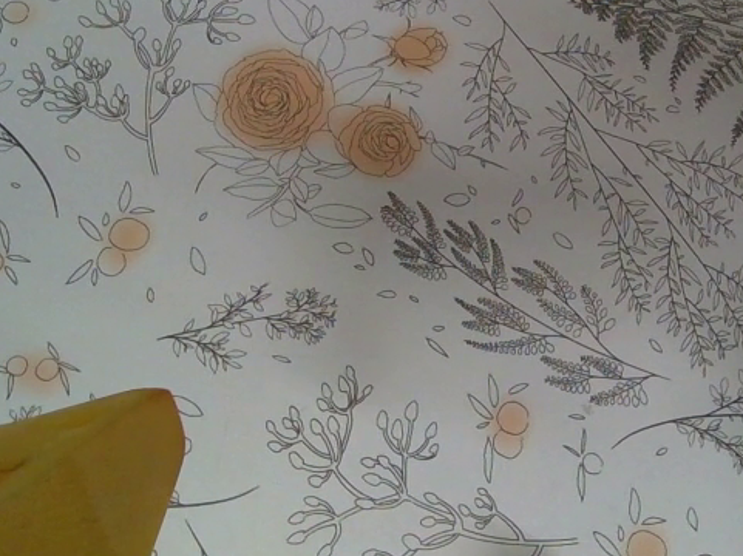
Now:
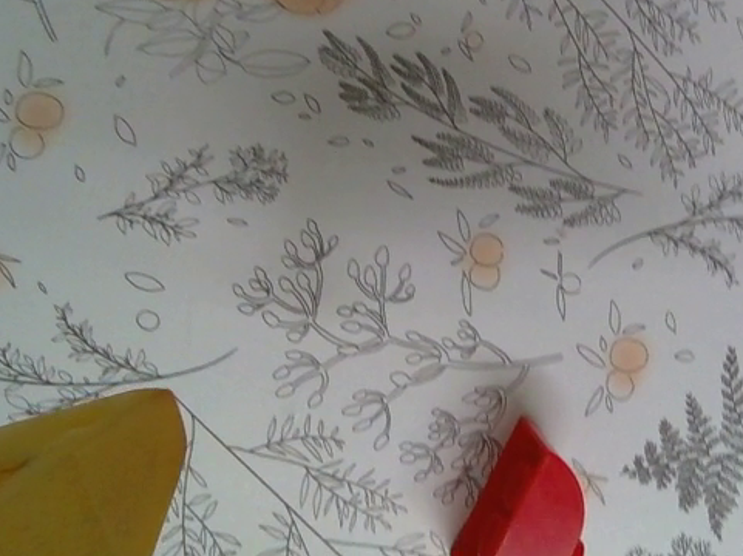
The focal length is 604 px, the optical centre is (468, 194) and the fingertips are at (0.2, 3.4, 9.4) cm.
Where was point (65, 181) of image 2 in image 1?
[136, 301]
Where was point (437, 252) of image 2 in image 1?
[465, 414]
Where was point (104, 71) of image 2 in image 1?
[191, 206]
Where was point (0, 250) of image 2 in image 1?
[65, 358]
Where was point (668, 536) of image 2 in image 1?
out of view
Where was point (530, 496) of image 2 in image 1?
out of view
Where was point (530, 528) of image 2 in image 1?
out of view
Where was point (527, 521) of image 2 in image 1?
out of view
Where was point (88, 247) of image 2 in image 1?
[142, 366]
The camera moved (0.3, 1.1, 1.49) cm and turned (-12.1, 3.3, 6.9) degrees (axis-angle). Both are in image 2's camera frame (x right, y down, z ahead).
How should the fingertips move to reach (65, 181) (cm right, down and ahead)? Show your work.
Same point in image 1: (136, 301)
Lens distortion: small
Without the rotation = (136, 301) rotated by (12.1, -3.3, -6.9) degrees = (105, 216)
Parallax in x = 105 - 65 = 40 px
Pixels from centre = 105 - 468 = -363 px
Depth = (focal length × move right - pixels from centre × move ahead) / parallax = (604 × 0.3 - (-363) × 1.49) / 40 = (181.2 - (-540.87)) / 40 = 722.07 / 40 = 18.1 cm
Right of the camera = (x - centre x) × depth / focal length = (65 - 468) × 18.1 / 604 = -12.1 cm
Down from the camera = (y - centre y) × depth / focal length = (181 - 194) × 18.1 / 604 = -0.4 cm
Offset = (right, down, depth) - fingertips = (-12.1, -0.4, 18.1) - (0.2, 3.4, 9.4) = (-12.3, -3.8, 8.7) cm
Between the fingers? no
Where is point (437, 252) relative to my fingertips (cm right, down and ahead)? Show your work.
Same point in image 1: (465, 414)
Lens distortion: small
Without the rotation = (465, 414) rotated by (12.1, -3.3, -6.9) degrees = (449, 279)
Parallax in y = 279 - 252 = 27 px
Pixels from centre = 279 - 194 = 85 px
Depth = (focal length × move down - pixels from centre × move ahead) / parallax = (604 × 1.1 - 85 × 1.49) / 27 = (664.4 - 126.65) / 27 = 537.75 / 27 = 19.9 cm
Right of the camera = (x - centre x) × depth / focal length = (437 - 468) × 19.9 / 604 = -1.0 cm
Down from the camera = (y - centre y) × depth / focal length = (252 - 194) × 19.9 / 604 = 1.9 cm
Offset = (right, down, depth) - fingertips = (-1.0, 1.9, 19.9) - (0.2, 3.4, 9.4) = (-1.2, -1.5, 10.5) cm
Between the fingers? no
